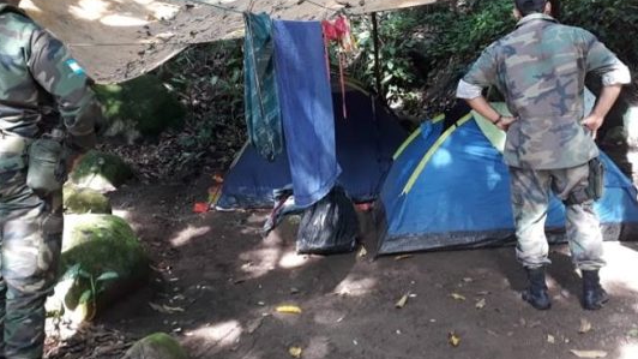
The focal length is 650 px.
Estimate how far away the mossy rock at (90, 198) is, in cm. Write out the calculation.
Edge pixels: (64, 200), (110, 200)
Real size: about 32.4 cm
Size in pixels = 110 - 64 = 46 px
Distance from the camera = focal length * real size / size in pixels = 650 * 32.4 / 46 = 457.8 cm
